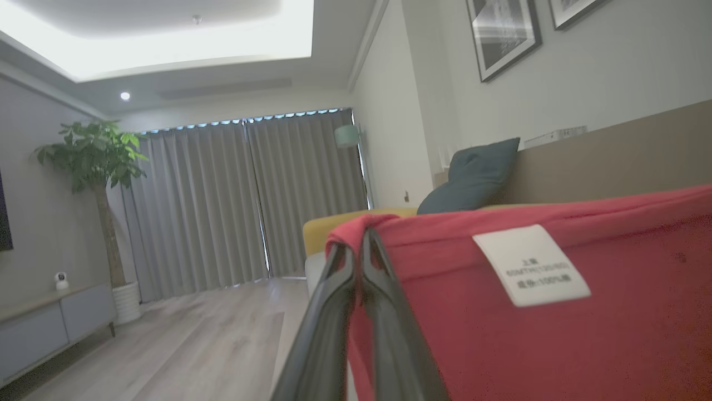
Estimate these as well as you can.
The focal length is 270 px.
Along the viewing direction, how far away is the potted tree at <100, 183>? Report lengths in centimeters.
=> 252 centimeters
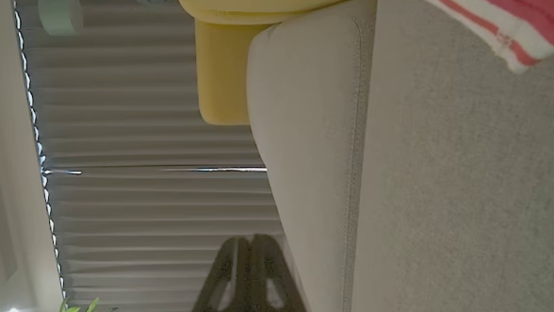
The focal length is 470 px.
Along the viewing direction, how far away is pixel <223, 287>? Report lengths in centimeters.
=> 8 centimeters
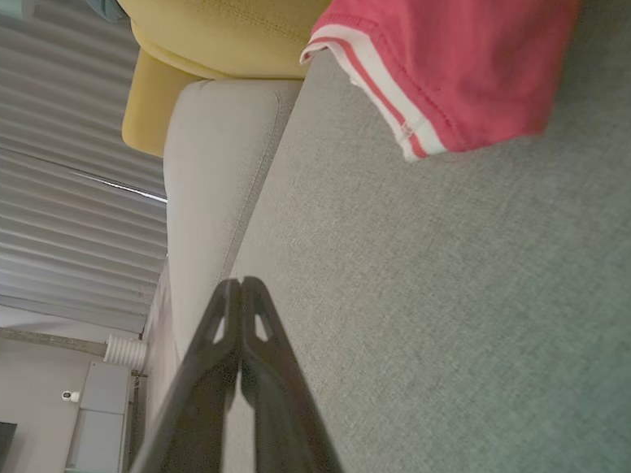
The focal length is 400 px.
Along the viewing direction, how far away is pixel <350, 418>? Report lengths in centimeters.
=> 19 centimeters
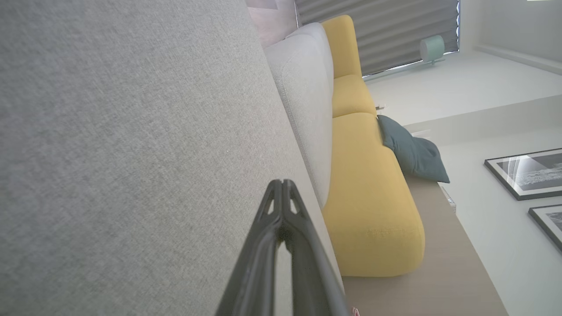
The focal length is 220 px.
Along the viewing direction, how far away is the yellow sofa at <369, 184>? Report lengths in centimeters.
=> 93 centimeters
